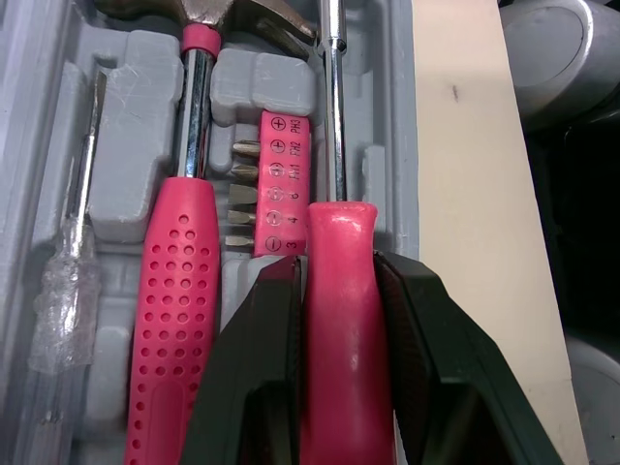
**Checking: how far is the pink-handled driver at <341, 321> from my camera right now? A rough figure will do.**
About 8 cm.

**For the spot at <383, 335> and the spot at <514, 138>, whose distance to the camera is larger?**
The spot at <514, 138>.

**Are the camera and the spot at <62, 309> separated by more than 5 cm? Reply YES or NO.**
YES.

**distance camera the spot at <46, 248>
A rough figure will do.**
About 10 cm.

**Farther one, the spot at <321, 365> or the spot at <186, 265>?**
The spot at <186, 265>.

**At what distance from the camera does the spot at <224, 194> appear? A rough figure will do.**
About 12 cm.

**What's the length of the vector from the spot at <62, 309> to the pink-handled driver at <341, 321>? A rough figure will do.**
About 7 cm.

